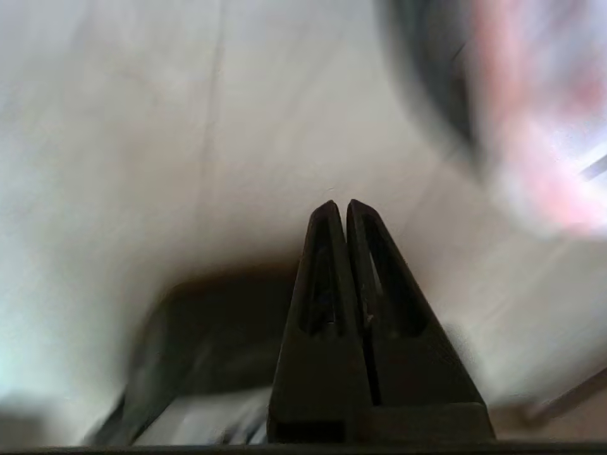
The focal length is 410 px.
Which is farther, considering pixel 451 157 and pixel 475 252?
pixel 475 252

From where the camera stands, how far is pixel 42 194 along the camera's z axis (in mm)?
502

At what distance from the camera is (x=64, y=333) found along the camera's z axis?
2.302 ft

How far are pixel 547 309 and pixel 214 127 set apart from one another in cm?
80.1

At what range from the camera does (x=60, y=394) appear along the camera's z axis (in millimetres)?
844

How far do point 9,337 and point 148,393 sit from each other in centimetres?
39.3

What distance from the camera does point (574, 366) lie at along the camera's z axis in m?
1.126

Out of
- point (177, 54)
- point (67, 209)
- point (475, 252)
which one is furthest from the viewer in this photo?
point (475, 252)

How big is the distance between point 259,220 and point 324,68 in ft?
0.751

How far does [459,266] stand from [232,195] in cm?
42.2

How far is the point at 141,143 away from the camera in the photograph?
1.547 feet

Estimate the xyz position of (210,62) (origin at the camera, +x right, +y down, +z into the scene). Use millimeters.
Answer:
(-95, -167, 417)

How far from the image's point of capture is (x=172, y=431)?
16.87 inches

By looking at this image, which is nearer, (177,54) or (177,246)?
(177,54)

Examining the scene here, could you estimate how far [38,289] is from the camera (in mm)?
619

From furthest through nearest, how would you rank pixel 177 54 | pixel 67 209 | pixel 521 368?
1. pixel 521 368
2. pixel 67 209
3. pixel 177 54

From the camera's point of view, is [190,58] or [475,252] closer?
[190,58]

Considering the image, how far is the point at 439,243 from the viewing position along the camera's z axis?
66.7cm

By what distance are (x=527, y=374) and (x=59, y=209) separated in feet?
3.873

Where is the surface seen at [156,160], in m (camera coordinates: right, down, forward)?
(-0.176, -0.080, 0.490)

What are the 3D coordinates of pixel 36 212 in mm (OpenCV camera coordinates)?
(-341, -19, 521)

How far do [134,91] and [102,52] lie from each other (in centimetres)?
4.6

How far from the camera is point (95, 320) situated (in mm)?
687
